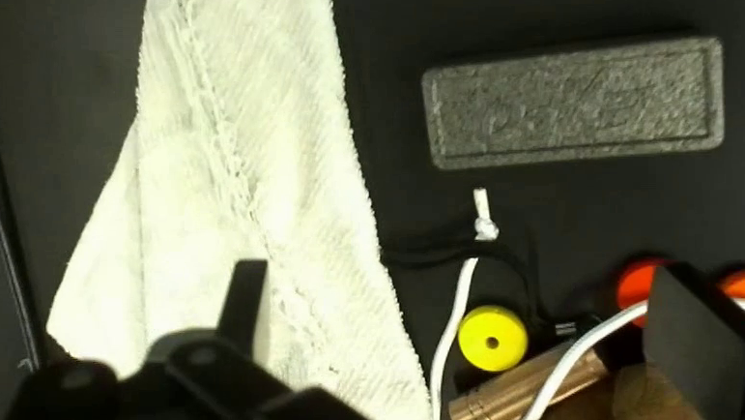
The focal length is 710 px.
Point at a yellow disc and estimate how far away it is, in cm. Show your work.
Position in the image: (494, 339)
Edge pixels: (457, 339), (528, 339)
Apparent size = 528 - 457 = 71 px
True size: about 3.8 cm
Distance from the camera = focal length * true size / apparent size = 710 * 3.8 / 71 = 38.0 cm
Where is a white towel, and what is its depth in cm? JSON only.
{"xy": [246, 124], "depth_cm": 36.9}
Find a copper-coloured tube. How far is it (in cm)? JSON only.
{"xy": [528, 394], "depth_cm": 37.9}
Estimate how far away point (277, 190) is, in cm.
37.6
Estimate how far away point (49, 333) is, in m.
0.485
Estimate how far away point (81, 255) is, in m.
0.452
